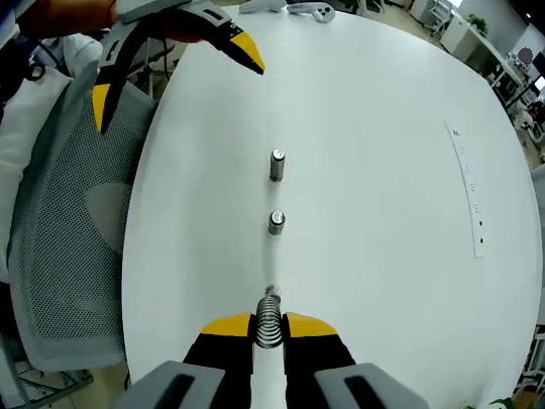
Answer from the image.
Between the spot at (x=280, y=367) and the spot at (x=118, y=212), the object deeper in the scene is the spot at (x=118, y=212).
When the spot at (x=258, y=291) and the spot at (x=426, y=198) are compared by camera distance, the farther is the spot at (x=426, y=198).
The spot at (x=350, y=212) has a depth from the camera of 25.7 centimetres.
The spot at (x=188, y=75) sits 32.9 centimetres from the camera.
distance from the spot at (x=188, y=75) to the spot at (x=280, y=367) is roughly 49.0 centimetres
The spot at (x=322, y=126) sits 29.4 centimetres from the camera.
